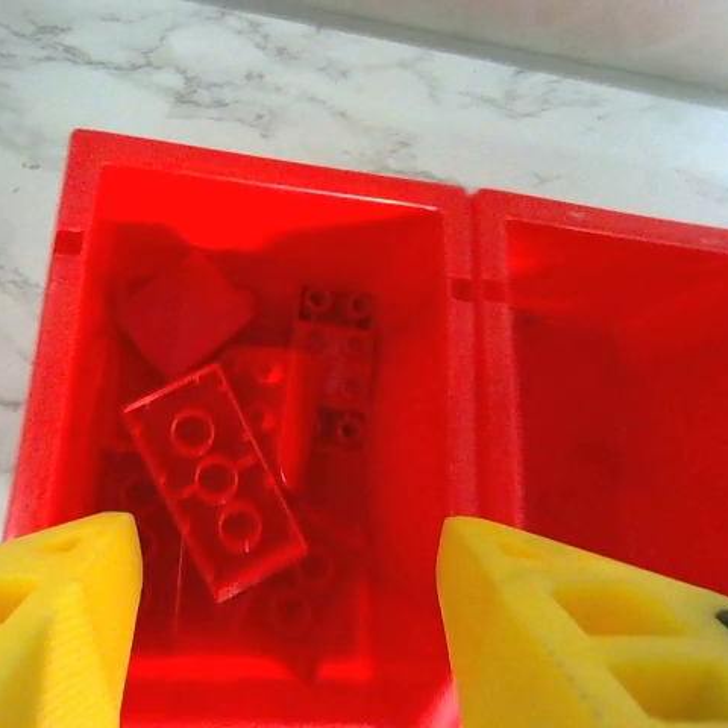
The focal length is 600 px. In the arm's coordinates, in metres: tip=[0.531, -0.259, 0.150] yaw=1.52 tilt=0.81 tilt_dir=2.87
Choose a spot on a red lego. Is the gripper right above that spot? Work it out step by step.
Red lego: at (214, 478)
Going straight down, the gripper lands at: (224, 536)
Error right in the image ~ -0.004 m
Error up in the image ~ 0.017 m
Image right, in the arm's axes = (cos(yaw), sin(yaw)) = (cos(1.52), sin(1.52)) = (0.051, 0.999)
Image up, in the arm's axes = (-sin(yaw), cos(yaw)) = (-0.999, 0.051)
Move = error right * image right + error up * image up = -0.004 * (0.051, 0.999) + 0.017 * (-0.999, 0.051) = (-0.017, -0.003) m
Target = tip + move = (0.531, -0.259) + (-0.017, -0.003) = (0.514, -0.262) m
Length of the move = sqrt((-0.017)**2 + (-0.003)**2) = 0.017 m
Lined up (within 0.02 m)? 0.017 < 0.02, so yes
